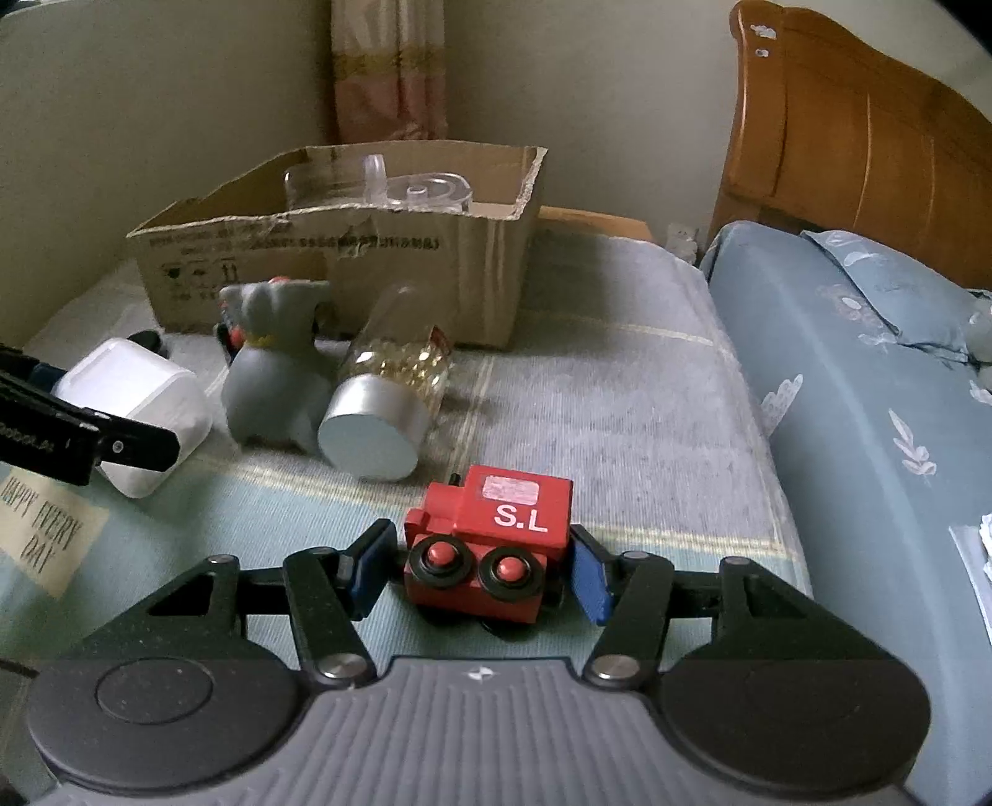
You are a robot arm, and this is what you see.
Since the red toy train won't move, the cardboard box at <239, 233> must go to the right in the image to meet it.
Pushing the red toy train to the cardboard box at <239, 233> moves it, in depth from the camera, farther
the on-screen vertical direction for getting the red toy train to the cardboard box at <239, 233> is up
